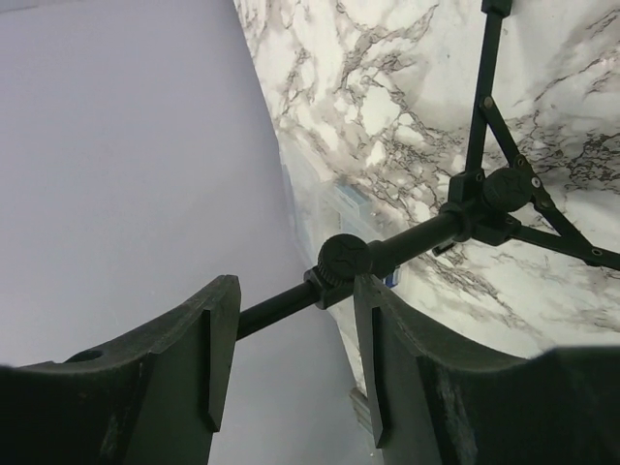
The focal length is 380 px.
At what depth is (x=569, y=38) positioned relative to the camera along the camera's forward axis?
185 mm

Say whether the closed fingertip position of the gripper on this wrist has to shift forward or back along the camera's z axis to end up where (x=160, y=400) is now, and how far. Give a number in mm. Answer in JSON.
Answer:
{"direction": "back", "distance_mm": 79}

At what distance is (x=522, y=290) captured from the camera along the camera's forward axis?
0.269 meters

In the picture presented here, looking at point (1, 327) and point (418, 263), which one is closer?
point (418, 263)

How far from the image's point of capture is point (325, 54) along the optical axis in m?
0.379

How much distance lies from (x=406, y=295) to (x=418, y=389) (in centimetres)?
36.5

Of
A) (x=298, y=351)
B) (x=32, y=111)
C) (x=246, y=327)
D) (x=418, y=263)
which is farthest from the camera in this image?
(x=298, y=351)

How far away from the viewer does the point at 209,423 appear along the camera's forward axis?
0.334ft

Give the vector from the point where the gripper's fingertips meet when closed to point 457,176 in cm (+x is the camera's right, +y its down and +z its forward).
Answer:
(8.2, -5.0, 4.9)

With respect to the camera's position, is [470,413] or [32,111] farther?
[32,111]

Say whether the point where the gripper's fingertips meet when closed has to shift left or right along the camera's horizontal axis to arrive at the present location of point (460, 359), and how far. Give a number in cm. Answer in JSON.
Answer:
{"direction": "right", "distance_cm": 3.2}

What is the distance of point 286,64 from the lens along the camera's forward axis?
0.462m

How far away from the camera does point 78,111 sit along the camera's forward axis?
518 millimetres

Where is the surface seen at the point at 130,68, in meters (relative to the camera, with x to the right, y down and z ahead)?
(-0.260, -0.237, 0.536)

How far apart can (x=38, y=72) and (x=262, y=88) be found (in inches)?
11.59

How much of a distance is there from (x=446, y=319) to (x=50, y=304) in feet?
1.710

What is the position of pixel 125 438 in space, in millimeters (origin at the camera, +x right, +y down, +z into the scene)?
(-30, 33, 60)

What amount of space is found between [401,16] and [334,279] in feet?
0.717

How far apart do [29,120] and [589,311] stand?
2.091ft

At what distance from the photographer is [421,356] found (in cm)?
6.8

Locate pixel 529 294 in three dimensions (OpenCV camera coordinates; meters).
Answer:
(0.152, 0.042, 0.265)

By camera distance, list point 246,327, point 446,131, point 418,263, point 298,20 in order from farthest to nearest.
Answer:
point 298,20 → point 418,263 → point 446,131 → point 246,327

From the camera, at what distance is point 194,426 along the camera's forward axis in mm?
89

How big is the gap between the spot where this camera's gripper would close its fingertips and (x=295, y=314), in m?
0.537

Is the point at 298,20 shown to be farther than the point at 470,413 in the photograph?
Yes

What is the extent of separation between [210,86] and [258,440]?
601 millimetres

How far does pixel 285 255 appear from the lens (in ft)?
2.144
